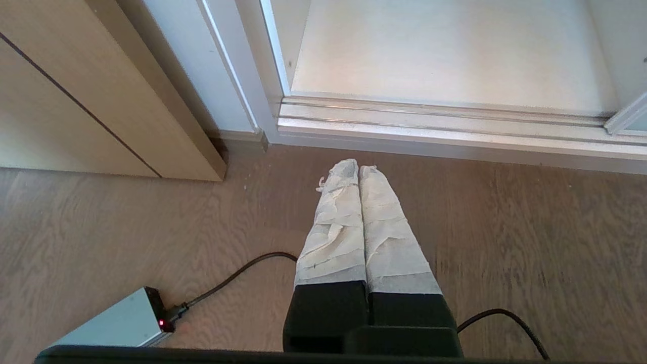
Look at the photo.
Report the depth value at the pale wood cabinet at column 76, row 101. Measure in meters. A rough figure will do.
0.54 m

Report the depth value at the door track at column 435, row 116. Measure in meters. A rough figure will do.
0.77 m

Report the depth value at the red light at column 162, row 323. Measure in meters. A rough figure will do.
0.65 m

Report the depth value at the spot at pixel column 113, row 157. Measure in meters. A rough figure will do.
0.72 m

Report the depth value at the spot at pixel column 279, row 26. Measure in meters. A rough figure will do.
0.69 m

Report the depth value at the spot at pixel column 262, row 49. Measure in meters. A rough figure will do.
0.64 m

